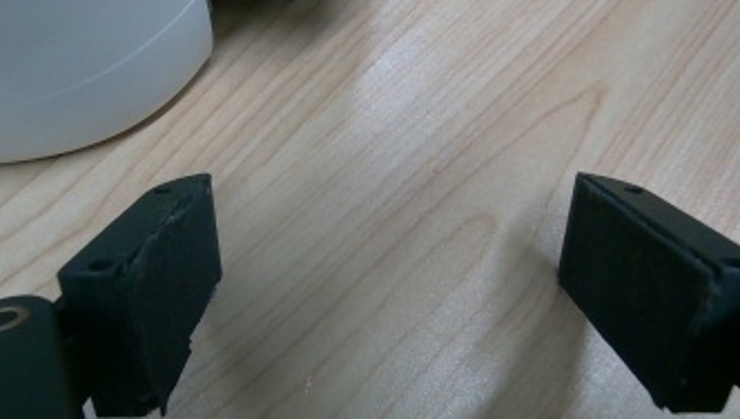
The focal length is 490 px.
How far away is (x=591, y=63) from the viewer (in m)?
0.13

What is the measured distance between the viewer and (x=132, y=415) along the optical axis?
0.07 meters

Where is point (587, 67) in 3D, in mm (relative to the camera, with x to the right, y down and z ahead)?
(58, -38, 131)

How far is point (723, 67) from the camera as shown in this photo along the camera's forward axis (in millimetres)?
133

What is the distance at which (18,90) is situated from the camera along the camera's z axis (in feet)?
0.31

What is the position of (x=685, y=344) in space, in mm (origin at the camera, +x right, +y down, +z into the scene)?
(42, 18, 65)

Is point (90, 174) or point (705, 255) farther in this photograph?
point (90, 174)

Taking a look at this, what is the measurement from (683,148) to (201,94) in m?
0.12

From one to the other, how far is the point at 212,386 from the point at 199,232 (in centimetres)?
3.2

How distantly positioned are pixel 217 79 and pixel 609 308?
105 millimetres

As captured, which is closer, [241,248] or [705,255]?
[705,255]

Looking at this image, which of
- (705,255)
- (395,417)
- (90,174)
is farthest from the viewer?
(90,174)

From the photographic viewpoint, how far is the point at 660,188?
0.380ft

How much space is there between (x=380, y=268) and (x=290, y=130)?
0.137 ft

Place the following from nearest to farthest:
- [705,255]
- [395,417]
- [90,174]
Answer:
[705,255] → [395,417] → [90,174]

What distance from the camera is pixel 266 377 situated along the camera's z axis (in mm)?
94

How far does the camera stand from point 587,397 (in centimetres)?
9.4

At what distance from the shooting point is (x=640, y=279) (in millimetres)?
73

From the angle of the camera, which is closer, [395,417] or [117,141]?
[395,417]

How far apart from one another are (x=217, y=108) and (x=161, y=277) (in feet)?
0.21

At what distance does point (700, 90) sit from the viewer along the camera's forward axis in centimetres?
12.9

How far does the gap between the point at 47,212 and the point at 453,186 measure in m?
0.09

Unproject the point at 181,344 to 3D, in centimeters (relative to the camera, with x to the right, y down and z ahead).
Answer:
(-3.0, 2.1, 7.5)
